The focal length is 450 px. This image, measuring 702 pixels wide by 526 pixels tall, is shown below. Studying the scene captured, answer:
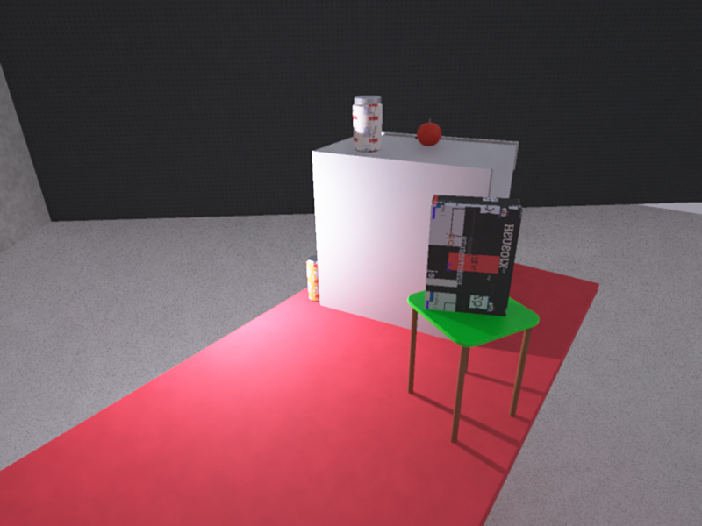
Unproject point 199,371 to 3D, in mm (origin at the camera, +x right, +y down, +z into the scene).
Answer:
(-362, 259, 1072)

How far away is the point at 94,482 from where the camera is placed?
799 mm

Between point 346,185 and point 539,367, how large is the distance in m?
0.644

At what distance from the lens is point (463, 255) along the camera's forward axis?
0.793 m

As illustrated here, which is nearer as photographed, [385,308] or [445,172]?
[445,172]

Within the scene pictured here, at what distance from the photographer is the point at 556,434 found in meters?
2.045

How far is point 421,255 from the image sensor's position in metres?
1.114

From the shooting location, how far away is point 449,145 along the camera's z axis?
1.187 m

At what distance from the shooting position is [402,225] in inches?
43.58

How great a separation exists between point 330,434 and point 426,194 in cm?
56.7

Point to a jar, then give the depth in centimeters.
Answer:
[368,124], 109.1 centimeters

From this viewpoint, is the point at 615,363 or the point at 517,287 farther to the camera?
the point at 615,363

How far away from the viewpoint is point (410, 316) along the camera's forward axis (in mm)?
1202

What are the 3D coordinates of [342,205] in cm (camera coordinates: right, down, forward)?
(-2.2, -14.9, 116.6)

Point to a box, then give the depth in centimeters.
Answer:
(471, 253), 78.9 centimeters

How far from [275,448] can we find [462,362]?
393 mm

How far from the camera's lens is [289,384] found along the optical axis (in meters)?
1.026

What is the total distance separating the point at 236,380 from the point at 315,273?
0.402 m
